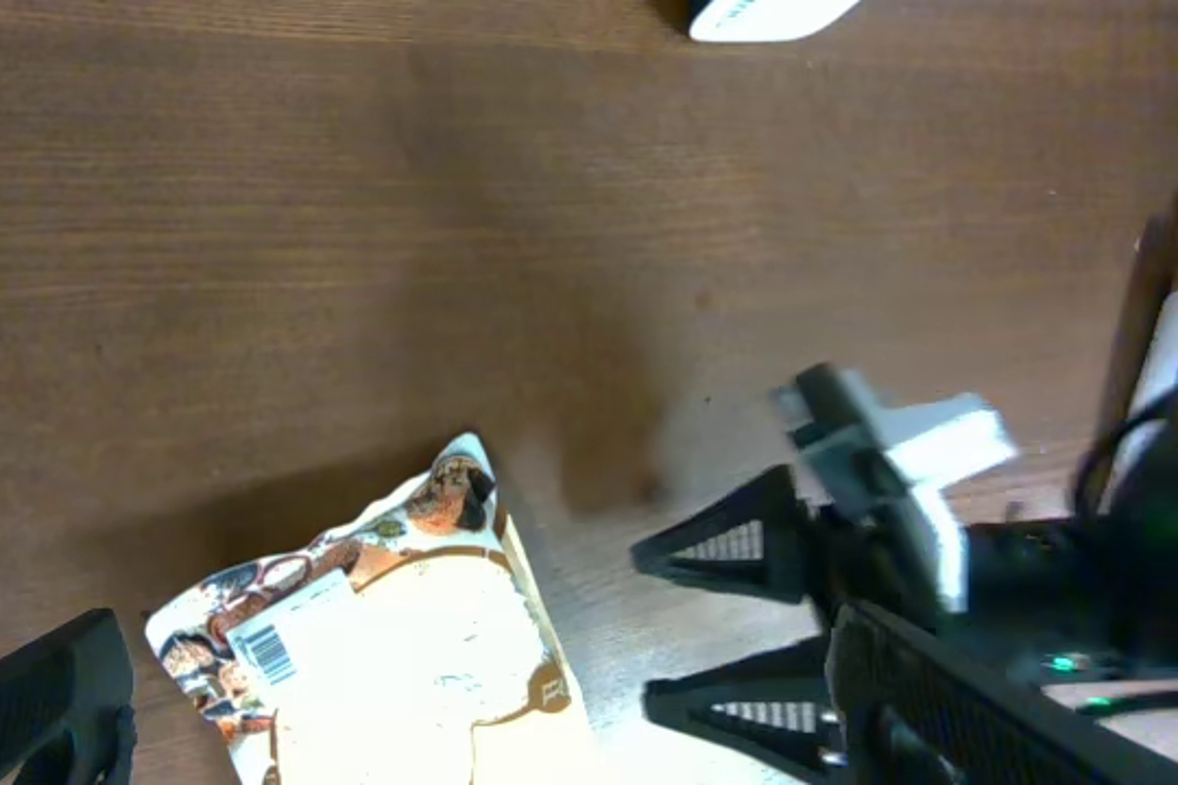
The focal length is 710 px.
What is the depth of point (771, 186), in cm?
38.6
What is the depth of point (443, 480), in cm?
31.6
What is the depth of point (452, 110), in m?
0.322
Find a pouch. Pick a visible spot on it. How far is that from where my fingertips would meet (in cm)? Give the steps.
Where the fingertips would meet: pixel (478, 643), depth ≈ 9.5 cm
Pouch: pixel (374, 653), depth ≈ 29.1 cm
Ahead = object depth - fingertip depth = 29.1 - 9.5 = 19.6 cm
Right of the fingertips ≈ -4.5 cm
Down from the fingertips ≈ 7.3 cm
Straight-line distance = √(ahead² + right² + down²) = √(19.6² + (-4.5)² + 7.3²) = 21.4 cm
